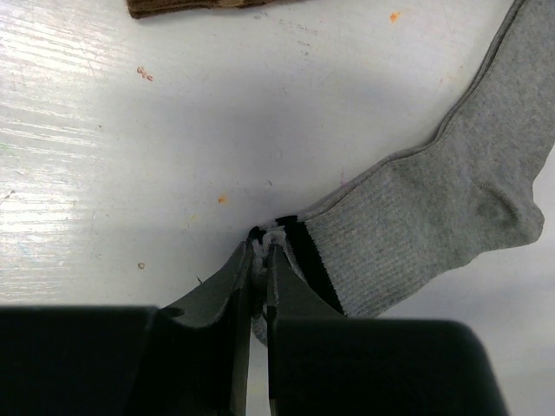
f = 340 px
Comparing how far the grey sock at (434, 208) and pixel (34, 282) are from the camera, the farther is the grey sock at (434, 208).
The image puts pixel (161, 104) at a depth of 12.6 centimetres.
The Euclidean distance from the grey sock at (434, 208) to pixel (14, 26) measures 19.0 centimetres.
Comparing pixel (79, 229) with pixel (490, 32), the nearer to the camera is pixel (79, 229).
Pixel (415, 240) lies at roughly 18.2 centimetres from the camera.
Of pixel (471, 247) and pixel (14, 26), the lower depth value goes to pixel (14, 26).
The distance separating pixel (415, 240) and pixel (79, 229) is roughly 16.0 centimetres.
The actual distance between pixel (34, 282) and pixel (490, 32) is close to 23.3 centimetres.
